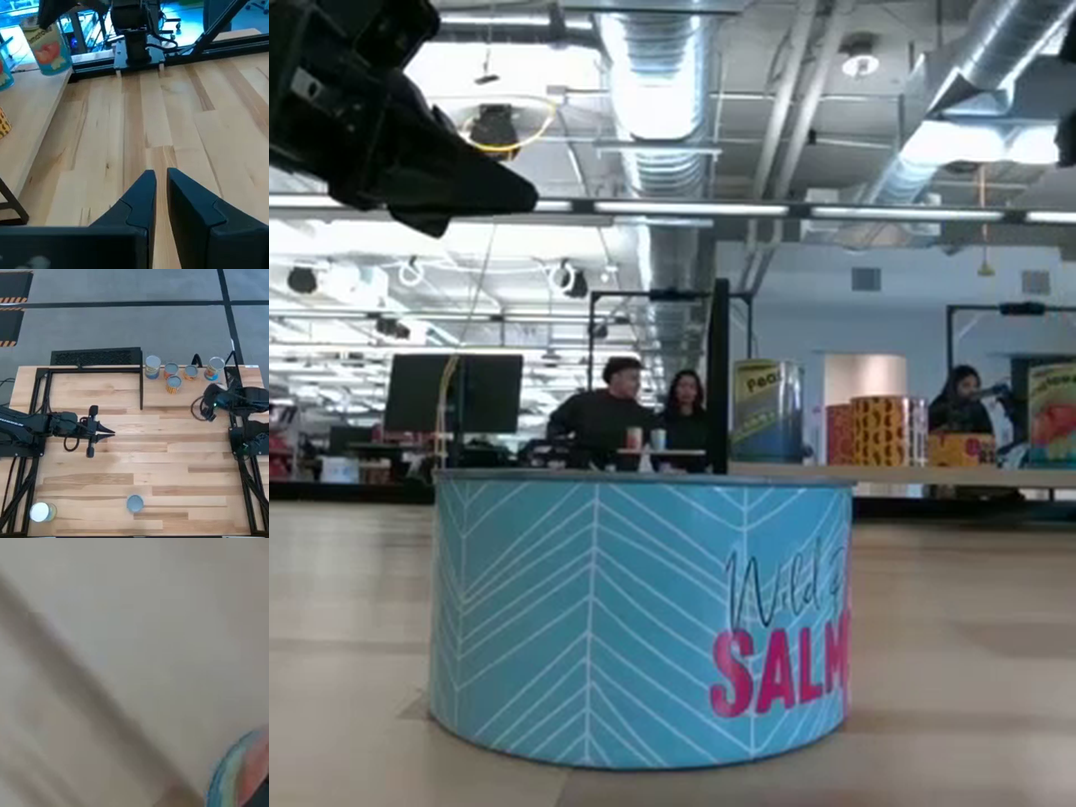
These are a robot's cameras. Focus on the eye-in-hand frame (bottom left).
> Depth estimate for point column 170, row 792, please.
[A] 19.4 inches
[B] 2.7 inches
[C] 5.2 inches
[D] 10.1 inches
D
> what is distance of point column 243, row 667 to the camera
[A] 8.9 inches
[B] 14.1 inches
A
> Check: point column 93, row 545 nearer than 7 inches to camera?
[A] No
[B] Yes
A
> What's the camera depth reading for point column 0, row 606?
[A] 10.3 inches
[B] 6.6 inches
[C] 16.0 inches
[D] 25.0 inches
A
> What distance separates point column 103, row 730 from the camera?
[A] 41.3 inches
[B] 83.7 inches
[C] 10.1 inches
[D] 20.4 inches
C
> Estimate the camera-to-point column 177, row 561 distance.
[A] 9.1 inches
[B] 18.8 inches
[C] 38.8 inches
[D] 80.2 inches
A
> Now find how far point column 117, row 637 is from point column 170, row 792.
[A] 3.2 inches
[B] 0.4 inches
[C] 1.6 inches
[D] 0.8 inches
A
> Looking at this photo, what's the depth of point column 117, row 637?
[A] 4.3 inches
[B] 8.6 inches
B
